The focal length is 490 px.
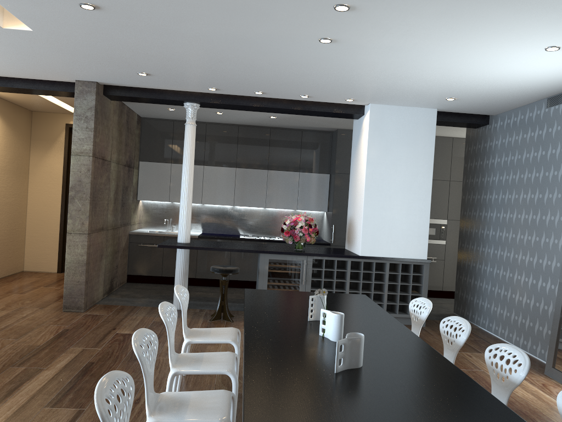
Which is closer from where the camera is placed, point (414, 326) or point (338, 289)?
point (414, 326)

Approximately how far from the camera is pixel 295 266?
659 centimetres

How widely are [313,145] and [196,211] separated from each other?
2586 mm

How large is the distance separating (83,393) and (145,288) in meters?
4.50

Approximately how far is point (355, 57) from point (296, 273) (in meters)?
3.08

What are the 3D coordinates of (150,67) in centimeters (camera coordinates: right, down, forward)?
(-146, -160, 544)

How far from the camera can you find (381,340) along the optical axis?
3.17 m

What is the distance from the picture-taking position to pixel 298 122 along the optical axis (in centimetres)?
849

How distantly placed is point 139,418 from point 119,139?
5.10m

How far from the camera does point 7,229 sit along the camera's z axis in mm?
8392

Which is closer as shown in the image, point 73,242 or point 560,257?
point 560,257

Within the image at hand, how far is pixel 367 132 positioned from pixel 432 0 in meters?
3.38

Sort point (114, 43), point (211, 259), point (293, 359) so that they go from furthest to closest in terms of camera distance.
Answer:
point (211, 259) → point (114, 43) → point (293, 359)

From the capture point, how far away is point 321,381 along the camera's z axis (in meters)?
2.37

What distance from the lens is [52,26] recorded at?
4.26 m

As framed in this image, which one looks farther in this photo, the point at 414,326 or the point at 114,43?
the point at 114,43

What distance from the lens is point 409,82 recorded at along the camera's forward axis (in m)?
5.37

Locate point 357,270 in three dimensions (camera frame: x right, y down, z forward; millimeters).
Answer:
(1054, 820, 6700)

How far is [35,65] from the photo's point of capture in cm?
566

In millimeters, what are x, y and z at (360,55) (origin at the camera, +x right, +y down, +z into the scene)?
(738, -1442, 4528)

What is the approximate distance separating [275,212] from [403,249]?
11.3 ft

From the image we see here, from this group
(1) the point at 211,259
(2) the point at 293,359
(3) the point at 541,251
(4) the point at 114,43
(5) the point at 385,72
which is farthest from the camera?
(1) the point at 211,259

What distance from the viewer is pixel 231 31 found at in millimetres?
4082
